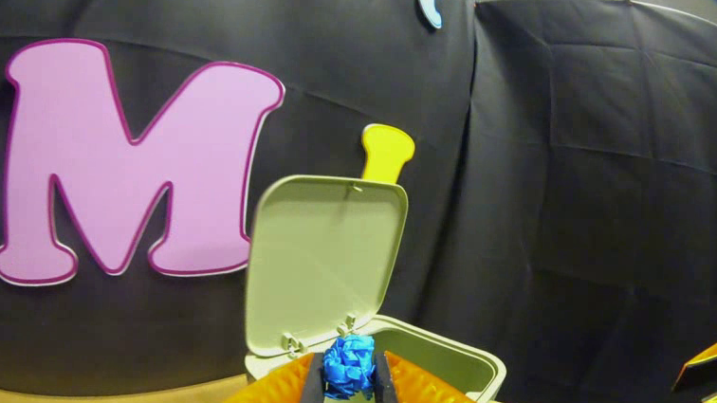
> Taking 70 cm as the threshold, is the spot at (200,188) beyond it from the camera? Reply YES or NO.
NO
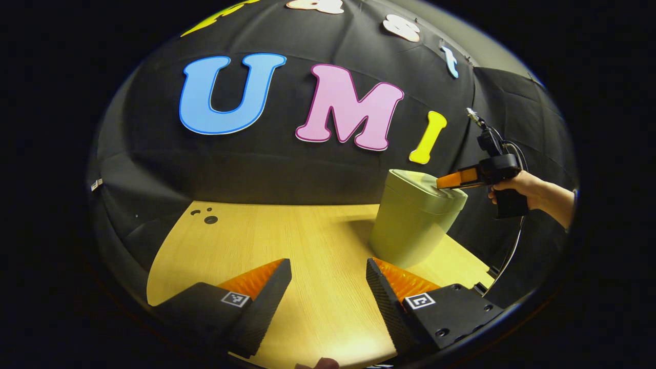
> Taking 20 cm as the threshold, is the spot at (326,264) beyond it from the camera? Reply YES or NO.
YES
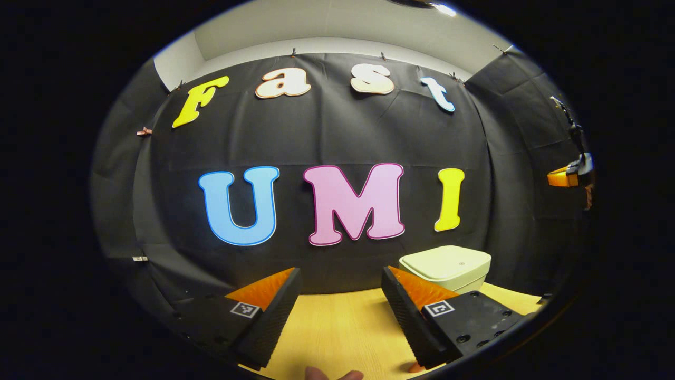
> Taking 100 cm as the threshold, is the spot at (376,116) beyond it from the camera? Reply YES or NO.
NO
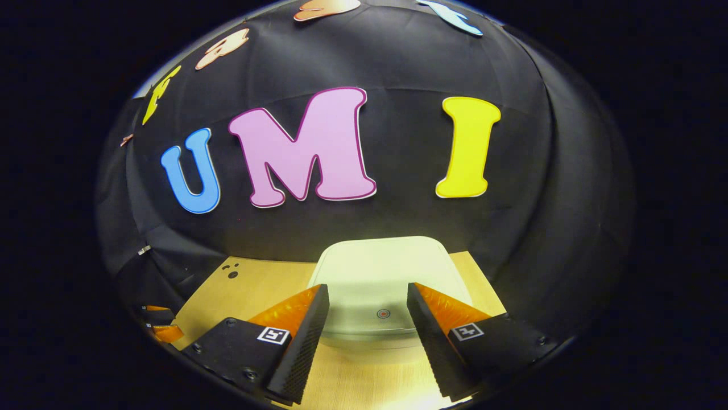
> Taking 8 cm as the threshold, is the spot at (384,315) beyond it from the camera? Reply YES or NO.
YES
